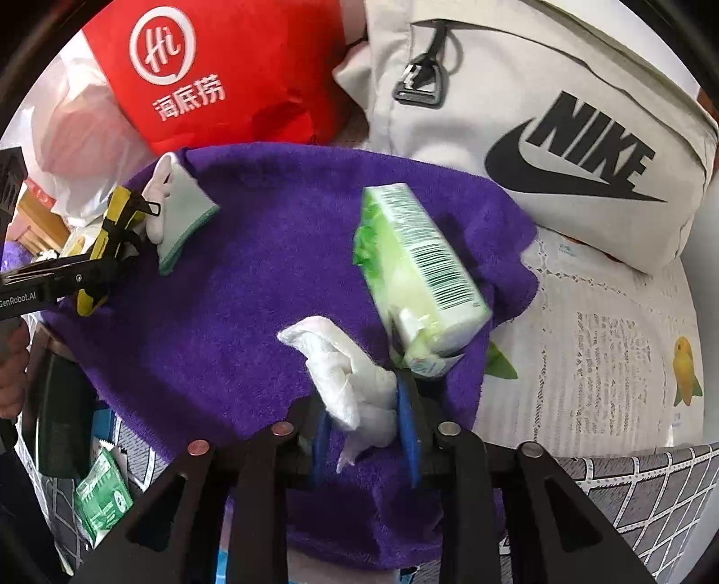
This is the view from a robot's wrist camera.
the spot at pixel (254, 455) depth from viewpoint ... 0.063 m
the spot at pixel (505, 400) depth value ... 0.126 m
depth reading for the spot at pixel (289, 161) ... 0.178 m
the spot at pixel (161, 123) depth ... 0.178 m
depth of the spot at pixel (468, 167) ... 0.146 m
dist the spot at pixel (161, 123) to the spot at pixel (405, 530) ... 0.365 m
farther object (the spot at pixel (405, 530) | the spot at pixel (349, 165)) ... The spot at pixel (349, 165)
